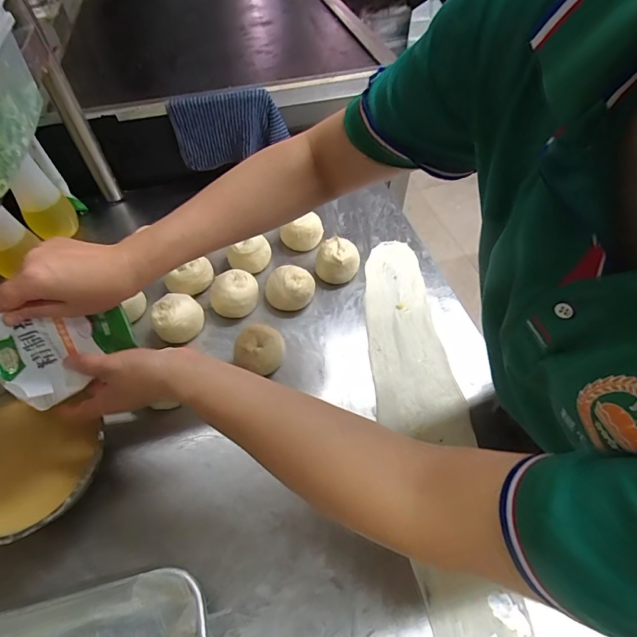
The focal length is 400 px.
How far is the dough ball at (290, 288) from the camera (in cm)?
59.2
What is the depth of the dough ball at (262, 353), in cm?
52.0
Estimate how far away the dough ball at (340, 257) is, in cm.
62.2
